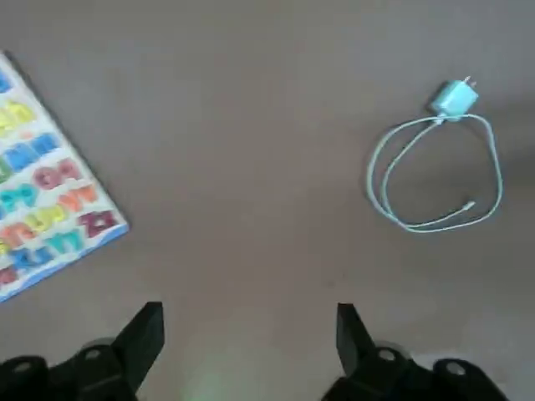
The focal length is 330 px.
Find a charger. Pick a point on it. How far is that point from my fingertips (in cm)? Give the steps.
Where the fingertips would meet: pixel (251, 310), depth ≈ 15.6 cm
Charger: pixel (454, 100), depth ≈ 44.5 cm
Ahead = object depth - fingertip depth = 44.5 - 15.6 = 28.9 cm
Right of the fingertips ≈ 26.5 cm
Down from the fingertips ≈ -19.5 cm
Total distance = √(ahead² + right² + down²) = √(28.9² + 26.5² + (-19.5)²) = 43.8 cm
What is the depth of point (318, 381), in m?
0.61
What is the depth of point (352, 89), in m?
0.46
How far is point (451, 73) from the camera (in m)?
0.46
